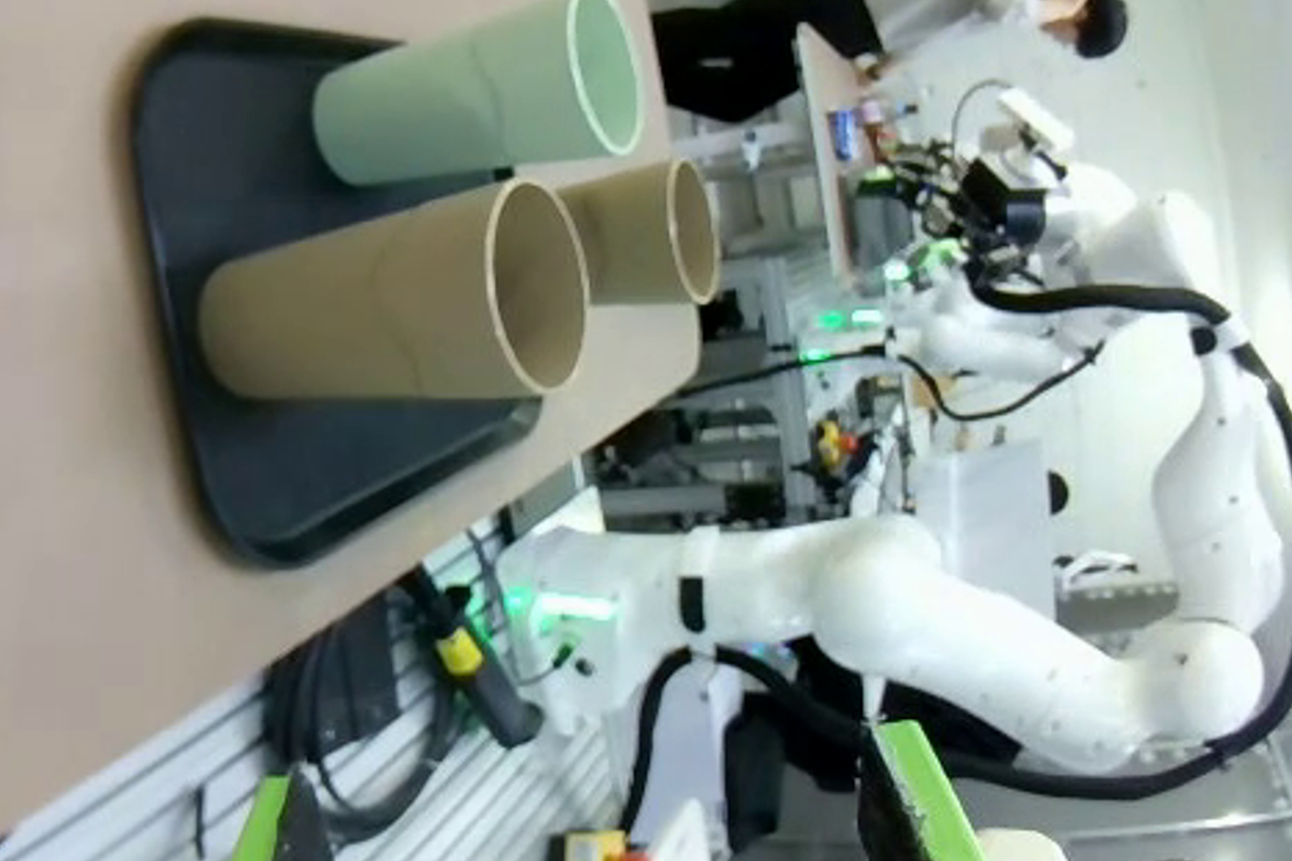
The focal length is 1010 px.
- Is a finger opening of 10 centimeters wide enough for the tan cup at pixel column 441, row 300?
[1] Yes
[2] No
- 1
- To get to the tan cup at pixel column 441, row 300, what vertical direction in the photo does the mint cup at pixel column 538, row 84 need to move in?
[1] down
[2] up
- 1
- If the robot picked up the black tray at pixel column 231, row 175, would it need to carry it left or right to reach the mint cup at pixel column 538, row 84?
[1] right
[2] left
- 1
